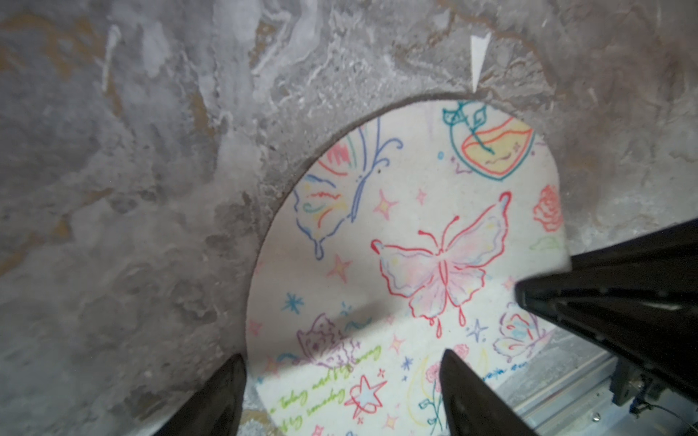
The separation between the fingertips and the coaster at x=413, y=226 measures 5.7 cm.
